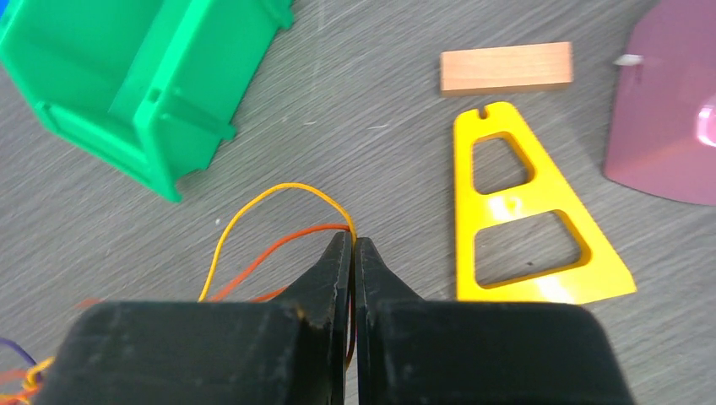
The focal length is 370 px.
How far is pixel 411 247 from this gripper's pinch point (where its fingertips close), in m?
0.09

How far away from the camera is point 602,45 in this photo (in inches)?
8.80

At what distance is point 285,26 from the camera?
25.5cm

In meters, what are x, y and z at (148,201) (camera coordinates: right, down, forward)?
(-0.159, -0.002, 0.272)

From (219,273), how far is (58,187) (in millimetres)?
158

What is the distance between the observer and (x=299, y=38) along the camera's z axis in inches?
10.29

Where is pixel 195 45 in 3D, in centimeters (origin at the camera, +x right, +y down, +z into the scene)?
(-8.7, -8.4, 19.2)

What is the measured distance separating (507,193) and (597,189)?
0.06 m

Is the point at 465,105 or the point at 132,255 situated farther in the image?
the point at 132,255

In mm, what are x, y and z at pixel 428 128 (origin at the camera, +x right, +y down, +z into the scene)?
(45, -49, 239)

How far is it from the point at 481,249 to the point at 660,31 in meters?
0.15

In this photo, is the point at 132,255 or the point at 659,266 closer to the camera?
the point at 659,266

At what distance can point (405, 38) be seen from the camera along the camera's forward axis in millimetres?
247

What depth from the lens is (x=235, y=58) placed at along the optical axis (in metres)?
0.23

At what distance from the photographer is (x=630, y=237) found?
21.2cm

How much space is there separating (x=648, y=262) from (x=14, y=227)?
1.490 feet

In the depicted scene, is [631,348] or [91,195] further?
[91,195]

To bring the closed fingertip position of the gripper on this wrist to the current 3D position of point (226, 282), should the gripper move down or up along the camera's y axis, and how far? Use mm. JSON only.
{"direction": "down", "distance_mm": 38}

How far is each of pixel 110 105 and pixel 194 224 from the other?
119 millimetres

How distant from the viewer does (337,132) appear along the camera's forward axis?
250mm

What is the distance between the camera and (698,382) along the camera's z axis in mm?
200

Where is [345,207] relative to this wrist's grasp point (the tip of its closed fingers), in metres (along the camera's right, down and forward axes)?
(-0.006, -0.014, 0.095)

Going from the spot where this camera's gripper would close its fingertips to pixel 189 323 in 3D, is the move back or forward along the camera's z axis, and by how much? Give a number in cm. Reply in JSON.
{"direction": "back", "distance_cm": 11.6}

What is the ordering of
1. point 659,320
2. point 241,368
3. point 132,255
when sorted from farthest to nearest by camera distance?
point 132,255
point 659,320
point 241,368

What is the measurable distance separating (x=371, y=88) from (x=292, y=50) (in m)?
0.07

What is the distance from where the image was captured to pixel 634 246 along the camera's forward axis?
8.31 inches

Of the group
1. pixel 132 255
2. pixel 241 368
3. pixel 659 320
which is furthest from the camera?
pixel 132 255
